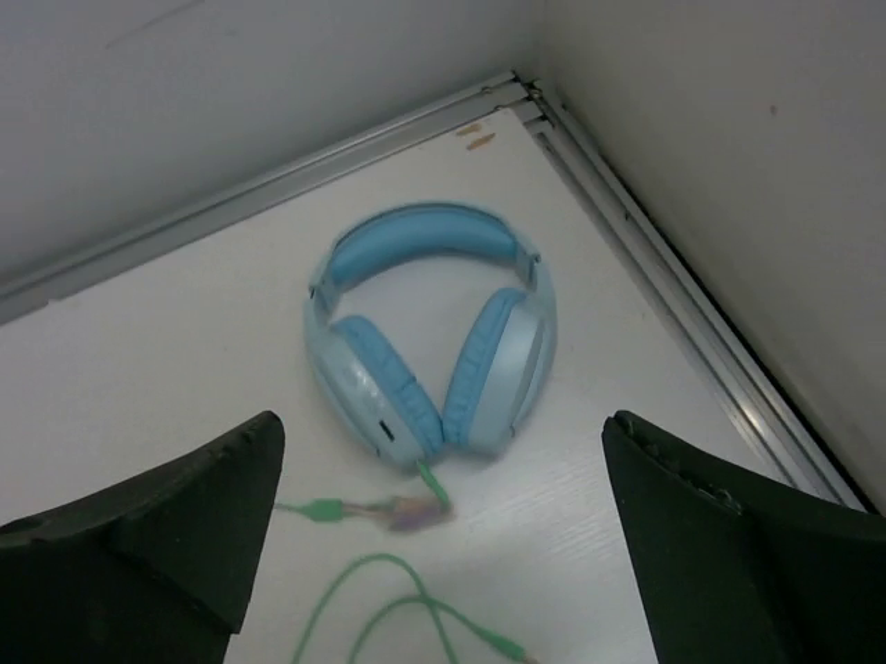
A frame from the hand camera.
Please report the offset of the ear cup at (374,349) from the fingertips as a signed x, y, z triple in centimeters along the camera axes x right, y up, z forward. (-4.4, 1.5, 20.0)
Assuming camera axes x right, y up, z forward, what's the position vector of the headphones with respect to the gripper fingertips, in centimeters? (4.0, 1.1, 19.5)
